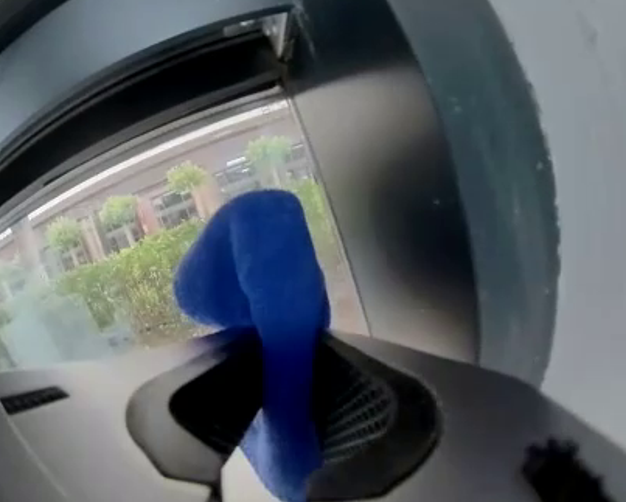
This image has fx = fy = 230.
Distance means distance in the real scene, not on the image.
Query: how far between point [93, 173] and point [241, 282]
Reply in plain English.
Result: approx 6.3 inches
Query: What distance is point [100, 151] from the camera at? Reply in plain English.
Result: That's 4.4 inches.
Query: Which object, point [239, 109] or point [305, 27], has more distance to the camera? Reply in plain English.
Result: Point [239, 109] is farther.
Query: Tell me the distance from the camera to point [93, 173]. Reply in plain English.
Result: Roughly 5.2 inches from the viewpoint.
